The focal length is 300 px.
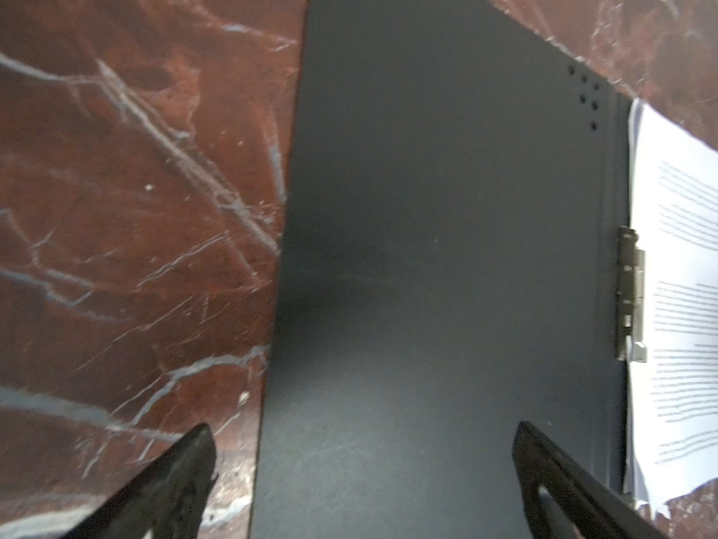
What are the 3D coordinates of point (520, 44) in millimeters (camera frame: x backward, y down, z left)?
(-196, -138, -106)

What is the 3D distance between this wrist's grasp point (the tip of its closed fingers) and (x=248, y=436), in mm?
56

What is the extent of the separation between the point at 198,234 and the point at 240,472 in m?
0.091

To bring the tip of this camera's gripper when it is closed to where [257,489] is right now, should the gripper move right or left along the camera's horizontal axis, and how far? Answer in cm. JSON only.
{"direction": "left", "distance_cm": 4.2}

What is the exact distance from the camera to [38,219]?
10.0 centimetres

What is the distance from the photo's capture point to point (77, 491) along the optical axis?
0.336 ft

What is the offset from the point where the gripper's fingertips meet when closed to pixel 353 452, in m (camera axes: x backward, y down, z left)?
(-0.047, 0.029, 0.003)

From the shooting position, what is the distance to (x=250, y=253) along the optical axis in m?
0.126

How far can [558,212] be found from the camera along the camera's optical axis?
208mm

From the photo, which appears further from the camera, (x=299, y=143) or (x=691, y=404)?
(x=691, y=404)

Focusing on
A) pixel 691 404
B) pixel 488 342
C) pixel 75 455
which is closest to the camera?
pixel 75 455

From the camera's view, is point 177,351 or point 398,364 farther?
point 398,364

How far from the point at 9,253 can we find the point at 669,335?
426 mm

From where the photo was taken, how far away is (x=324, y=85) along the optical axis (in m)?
0.140

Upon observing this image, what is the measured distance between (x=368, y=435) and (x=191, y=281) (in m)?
0.102

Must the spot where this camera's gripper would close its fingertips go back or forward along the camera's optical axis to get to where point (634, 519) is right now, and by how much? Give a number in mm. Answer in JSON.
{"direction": "back", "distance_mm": 35}

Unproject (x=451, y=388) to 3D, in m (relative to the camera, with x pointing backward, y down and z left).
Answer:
(-0.165, 0.061, -0.051)

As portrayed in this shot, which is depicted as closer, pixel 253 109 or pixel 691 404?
pixel 253 109

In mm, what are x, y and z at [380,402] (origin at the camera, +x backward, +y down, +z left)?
(-148, 60, -11)

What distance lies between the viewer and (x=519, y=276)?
0.190 m

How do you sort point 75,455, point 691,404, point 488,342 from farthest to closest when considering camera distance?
point 691,404, point 488,342, point 75,455

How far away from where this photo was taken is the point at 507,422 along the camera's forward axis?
18.3 centimetres

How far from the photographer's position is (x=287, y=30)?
0.134 meters

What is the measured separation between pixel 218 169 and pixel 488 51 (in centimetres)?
17.2

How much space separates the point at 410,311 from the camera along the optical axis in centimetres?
15.5

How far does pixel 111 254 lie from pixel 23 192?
0.029 metres

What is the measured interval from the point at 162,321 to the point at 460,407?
0.492 feet
